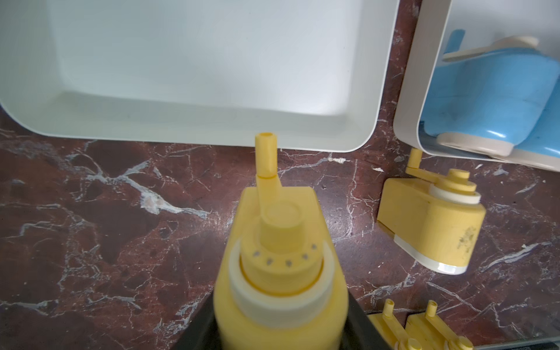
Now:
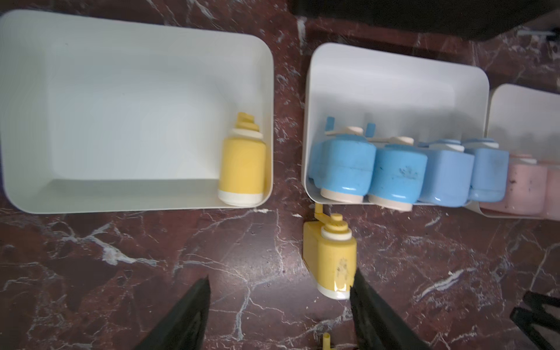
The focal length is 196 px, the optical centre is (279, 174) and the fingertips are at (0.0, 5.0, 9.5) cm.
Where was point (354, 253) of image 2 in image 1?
[481, 222]
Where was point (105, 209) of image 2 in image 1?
[141, 138]
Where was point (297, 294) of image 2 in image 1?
[362, 258]
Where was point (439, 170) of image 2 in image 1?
out of view
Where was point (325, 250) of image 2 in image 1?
[445, 215]
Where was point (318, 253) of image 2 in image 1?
[428, 217]
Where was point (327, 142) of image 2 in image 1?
[478, 61]
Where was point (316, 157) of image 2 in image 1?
[438, 88]
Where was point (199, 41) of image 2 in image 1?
out of view
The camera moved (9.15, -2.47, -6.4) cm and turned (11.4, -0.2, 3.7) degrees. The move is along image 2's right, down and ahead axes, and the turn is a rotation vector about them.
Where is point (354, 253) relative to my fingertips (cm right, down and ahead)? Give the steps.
Same point in image 1: (481, 222)
Lens distortion: small
With the camera's turn undone = (481, 222) rotated by (-11.4, 0.2, -3.7) degrees = (500, 252)
Disparity in x = 500 - 354 = 146 px
Pixels from centre = 500 - 279 = 221 px
Depth = (focal length * move right - pixels from centre * move ahead) / disparity = (196 * 9.15 - 221 * (-6.4)) / 146 = (1793.4 - (-1414.4)) / 146 = 3207.8 / 146 = 22.0 cm
Right of the camera ≈ 8.4 cm
Down from the camera ≈ 8.3 cm
Offset = (right, down, depth) - fingertips = (8.4, 8.3, 22.0) - (0.0, 5.0, 9.5) = (8.4, 3.3, 12.5) cm
Between the fingers? no
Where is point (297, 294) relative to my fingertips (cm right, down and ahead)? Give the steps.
Same point in image 1: (362, 258)
Lens distortion: small
With the camera's turn undone = (362, 258) rotated by (-11.4, 0.2, -3.7) degrees = (379, 303)
Disparity in x = 379 - 297 = 82 px
Pixels from centre = 379 - 279 = 100 px
Depth = (focal length * move right - pixels from centre * move ahead) / disparity = (196 * 9.15 - 100 * (-6.4)) / 82 = (1793.4 - (-640)) / 82 = 2433.4 / 82 = 29.7 cm
Right of the camera ≈ 2.7 cm
Down from the camera ≈ 17.0 cm
Offset = (right, down, depth) - fingertips = (2.7, 17.0, 29.7) - (0.0, 5.0, 9.5) = (2.7, 12.0, 20.2) cm
Between the fingers? no
